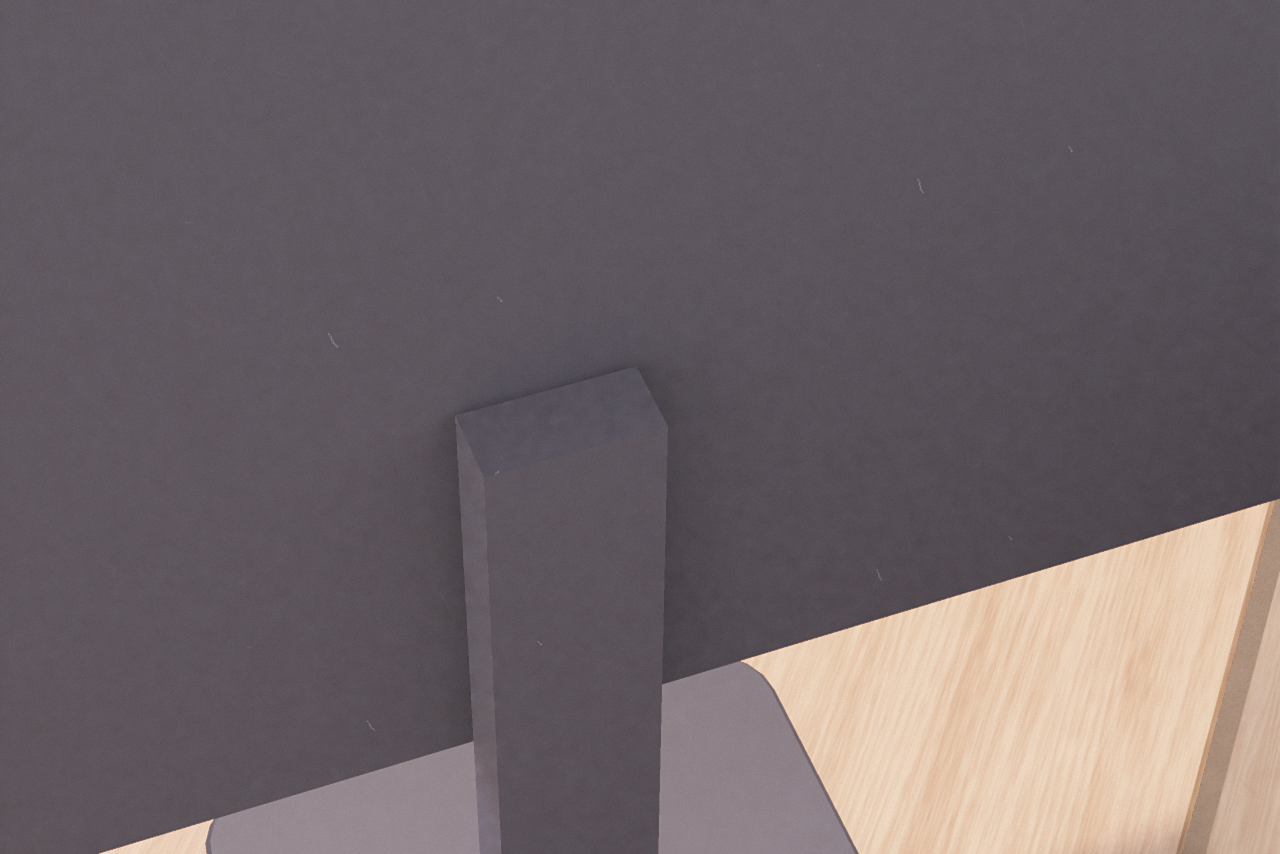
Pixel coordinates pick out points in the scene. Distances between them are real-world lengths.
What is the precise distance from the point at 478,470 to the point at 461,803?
279 mm

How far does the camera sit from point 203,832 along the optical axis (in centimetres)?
108.7

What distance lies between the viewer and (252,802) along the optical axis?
94.4 centimetres

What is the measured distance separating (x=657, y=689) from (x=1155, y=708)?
0.272 meters

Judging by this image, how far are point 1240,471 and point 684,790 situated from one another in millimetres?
233

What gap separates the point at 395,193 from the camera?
779 mm

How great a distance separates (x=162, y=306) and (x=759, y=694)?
403mm

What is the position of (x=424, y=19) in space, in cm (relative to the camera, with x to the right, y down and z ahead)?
(-5.3, -10.1, 74.0)

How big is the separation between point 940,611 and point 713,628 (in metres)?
0.212

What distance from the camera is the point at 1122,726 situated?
1122mm

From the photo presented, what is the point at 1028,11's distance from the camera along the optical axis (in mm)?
817

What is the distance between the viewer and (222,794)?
93.6cm

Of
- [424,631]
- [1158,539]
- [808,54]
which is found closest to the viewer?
[808,54]

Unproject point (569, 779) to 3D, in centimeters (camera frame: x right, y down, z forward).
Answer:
(-2.2, 11.2, 95.2)

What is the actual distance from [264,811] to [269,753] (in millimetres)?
157

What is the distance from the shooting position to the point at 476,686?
3.051ft

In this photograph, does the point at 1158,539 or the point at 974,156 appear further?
the point at 1158,539

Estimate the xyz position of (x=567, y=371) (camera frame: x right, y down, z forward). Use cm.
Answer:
(-2.1, -1.6, 85.3)

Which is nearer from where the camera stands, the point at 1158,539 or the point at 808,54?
the point at 808,54

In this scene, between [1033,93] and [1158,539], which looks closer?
[1033,93]

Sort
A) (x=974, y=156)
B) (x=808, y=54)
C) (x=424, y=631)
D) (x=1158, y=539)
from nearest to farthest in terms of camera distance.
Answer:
1. (x=808, y=54)
2. (x=974, y=156)
3. (x=424, y=631)
4. (x=1158, y=539)

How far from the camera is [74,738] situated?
889 millimetres

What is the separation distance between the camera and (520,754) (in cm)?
93.2
